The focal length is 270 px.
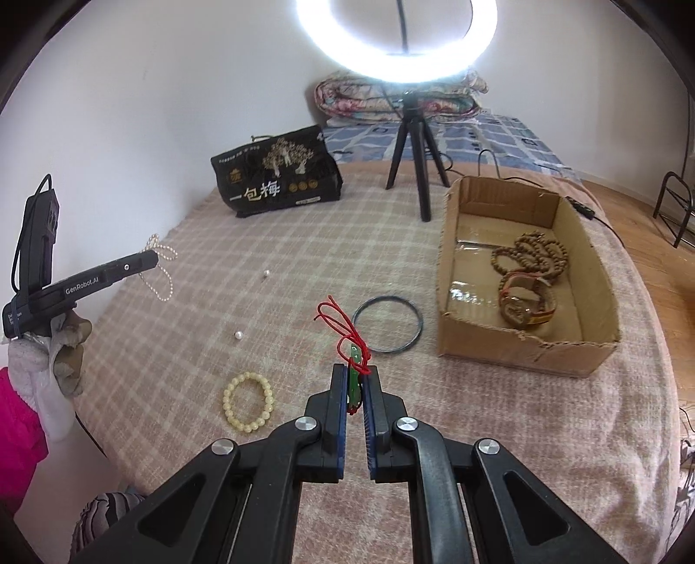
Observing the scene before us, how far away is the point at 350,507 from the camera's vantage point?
0.157 m

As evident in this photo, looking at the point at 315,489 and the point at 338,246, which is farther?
the point at 338,246

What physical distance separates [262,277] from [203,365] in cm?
14.4

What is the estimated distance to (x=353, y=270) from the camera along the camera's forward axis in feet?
1.077

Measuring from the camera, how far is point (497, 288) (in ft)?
0.847

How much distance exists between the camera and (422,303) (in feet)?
0.888

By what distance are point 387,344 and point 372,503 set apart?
144 mm

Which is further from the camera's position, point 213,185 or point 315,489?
point 213,185

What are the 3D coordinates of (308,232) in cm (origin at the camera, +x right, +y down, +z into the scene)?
(-6.4, -10.8, 40.5)

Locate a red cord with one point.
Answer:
(354,360)

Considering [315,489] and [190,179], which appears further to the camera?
[190,179]

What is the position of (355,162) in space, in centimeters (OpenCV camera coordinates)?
(1.8, -36.4, 62.8)

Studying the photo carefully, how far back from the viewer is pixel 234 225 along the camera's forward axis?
485 millimetres

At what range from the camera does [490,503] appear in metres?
0.042

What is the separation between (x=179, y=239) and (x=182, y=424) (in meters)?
0.448

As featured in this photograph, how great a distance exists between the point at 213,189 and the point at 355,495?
0.798 metres

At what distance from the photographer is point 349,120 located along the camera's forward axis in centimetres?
100.7

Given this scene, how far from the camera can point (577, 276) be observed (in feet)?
0.734
